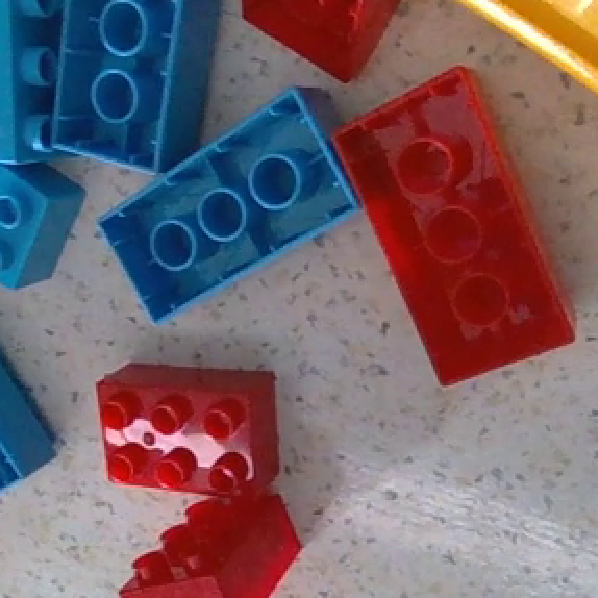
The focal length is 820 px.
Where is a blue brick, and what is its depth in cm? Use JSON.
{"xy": [265, 186], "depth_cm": 19.6}
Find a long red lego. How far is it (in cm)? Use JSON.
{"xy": [196, 592], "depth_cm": 20.7}
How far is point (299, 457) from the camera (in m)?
0.238
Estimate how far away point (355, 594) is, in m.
0.246
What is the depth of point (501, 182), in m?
0.175
